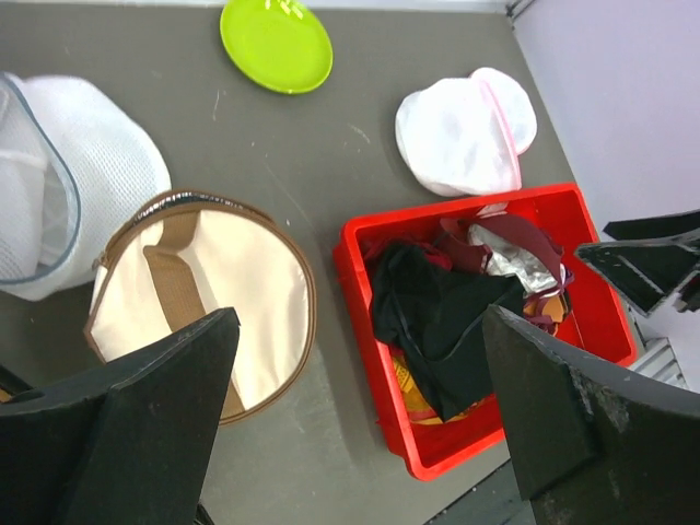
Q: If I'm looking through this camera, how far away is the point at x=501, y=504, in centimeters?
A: 57.1 cm.
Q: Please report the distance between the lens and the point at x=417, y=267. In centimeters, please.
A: 46.8 cm.
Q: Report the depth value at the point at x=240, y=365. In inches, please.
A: 12.5 in.
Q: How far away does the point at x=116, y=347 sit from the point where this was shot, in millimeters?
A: 303 mm.
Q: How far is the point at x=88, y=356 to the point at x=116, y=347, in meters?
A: 0.136 m.
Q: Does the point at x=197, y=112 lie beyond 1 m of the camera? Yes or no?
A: No.
